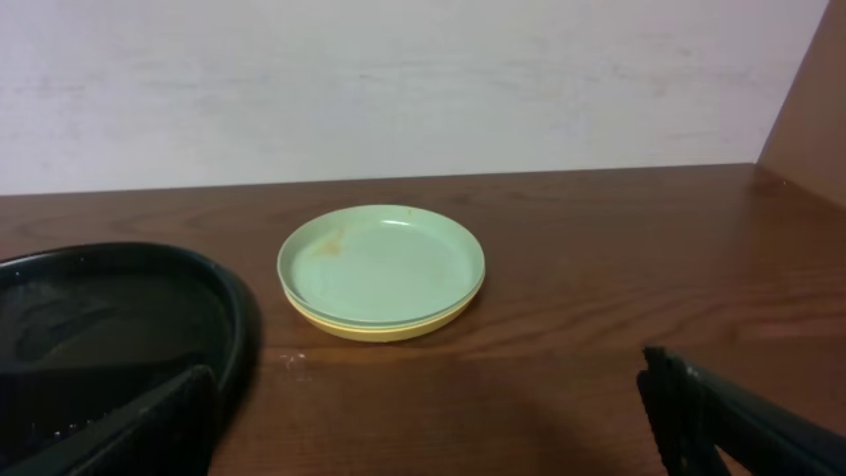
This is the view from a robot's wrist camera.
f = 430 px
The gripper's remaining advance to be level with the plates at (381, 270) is 0.28 meters.
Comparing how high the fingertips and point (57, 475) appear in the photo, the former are higher.
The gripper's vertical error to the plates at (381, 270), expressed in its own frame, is 0.13 meters down.
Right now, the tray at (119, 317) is 0.37 meters from the gripper tips.
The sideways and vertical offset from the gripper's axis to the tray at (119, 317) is 0.25 meters left and 0.14 meters down.
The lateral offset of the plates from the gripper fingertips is 0.04 meters left.
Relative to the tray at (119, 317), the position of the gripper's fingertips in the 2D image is lower.
